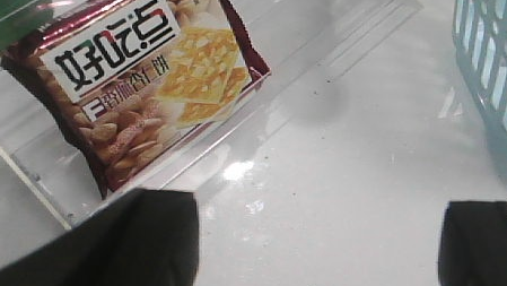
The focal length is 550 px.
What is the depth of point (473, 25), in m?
0.40
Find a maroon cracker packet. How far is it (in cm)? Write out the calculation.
Pixel: (153, 61)
Opposite edges: (56, 122), (233, 8)
Size in the image = √((233 - 56)² + (122 - 8)²) = 211 px
Real size ≈ 13.6 cm
Depth = focal length · real size / size in the image = 550 · 13.6 / 211 = 35.5 cm
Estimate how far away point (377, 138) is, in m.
0.42
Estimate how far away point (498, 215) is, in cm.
10.5
